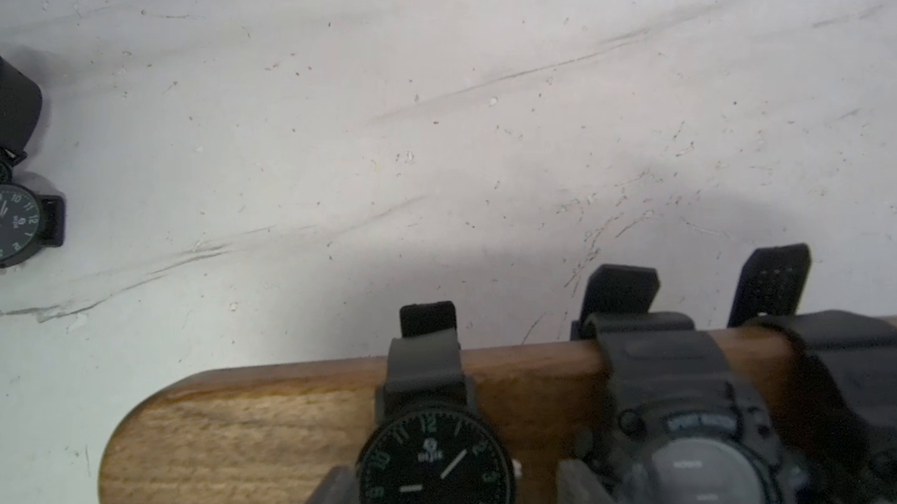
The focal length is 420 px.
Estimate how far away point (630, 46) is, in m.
0.236
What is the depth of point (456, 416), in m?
0.104
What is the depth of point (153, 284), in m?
0.210
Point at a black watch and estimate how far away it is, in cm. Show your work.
Position in the image: (434, 462)
Edges: (365, 443), (498, 436)
Apparent size = √((498 − 365)² + (443 − 436)²) = 133 px
True size ≈ 3.2 cm
Distance = focal length × true size / apparent size = 420 × 3.2 / 133 = 10.1 cm
